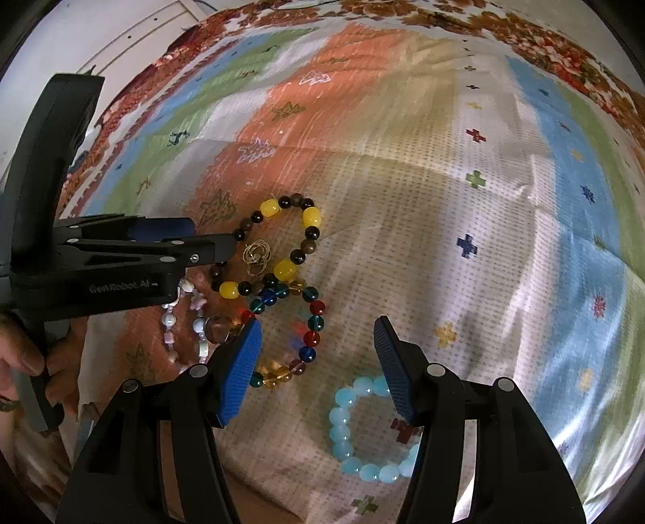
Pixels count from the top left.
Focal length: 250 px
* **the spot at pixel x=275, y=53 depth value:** 30.8 centimetres.
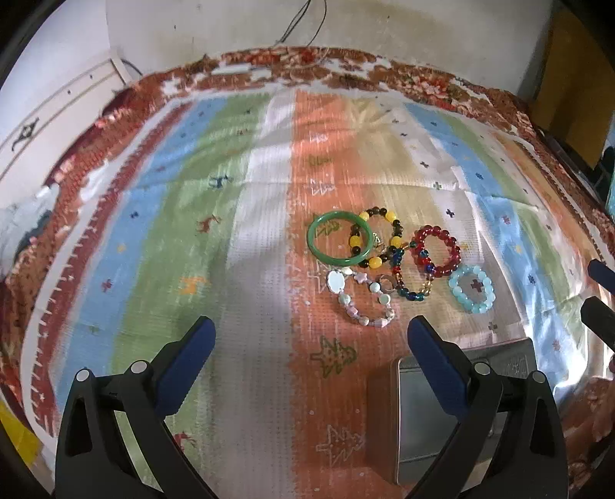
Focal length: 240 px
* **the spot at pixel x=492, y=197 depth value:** 34.2 centimetres.
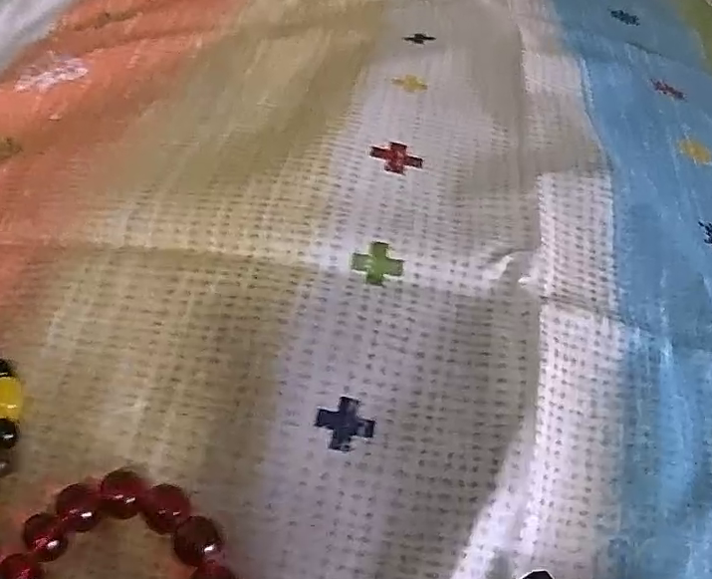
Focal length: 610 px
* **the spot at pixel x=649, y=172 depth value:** 24.6 centimetres.
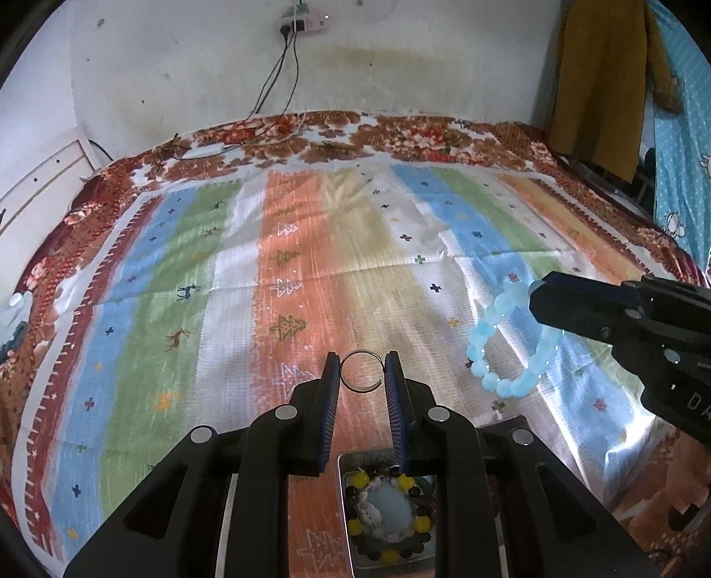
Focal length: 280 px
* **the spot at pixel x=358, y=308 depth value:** 33.5 centimetres.
